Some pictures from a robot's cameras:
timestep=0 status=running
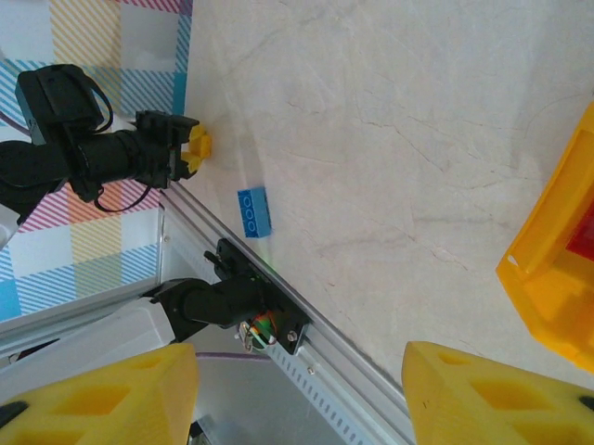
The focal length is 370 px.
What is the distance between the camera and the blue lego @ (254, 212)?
About 18.1 in.
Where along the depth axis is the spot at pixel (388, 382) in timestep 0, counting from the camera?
About 15.2 in.
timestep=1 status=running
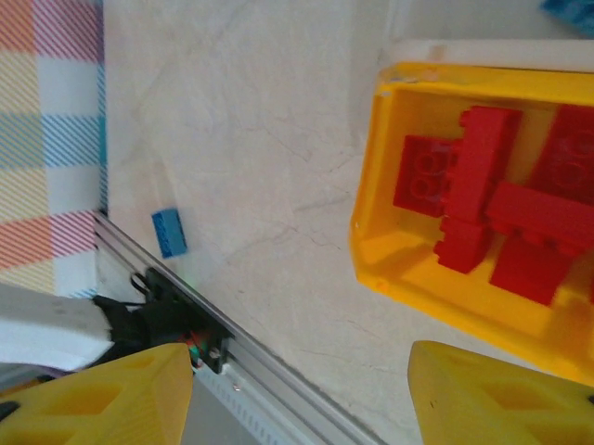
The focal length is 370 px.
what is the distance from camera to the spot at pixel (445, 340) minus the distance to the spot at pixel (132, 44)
About -8.9 in.
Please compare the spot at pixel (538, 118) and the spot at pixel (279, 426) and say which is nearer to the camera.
The spot at pixel (538, 118).
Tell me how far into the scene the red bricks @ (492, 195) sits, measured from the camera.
About 8.1 in.
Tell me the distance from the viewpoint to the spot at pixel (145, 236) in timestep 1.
About 22.4 in.
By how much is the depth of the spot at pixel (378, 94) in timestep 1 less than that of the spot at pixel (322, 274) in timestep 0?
8.0 in.
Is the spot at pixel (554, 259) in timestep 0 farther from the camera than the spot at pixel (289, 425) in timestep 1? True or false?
False.
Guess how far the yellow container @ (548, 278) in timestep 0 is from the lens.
About 9.3 in.
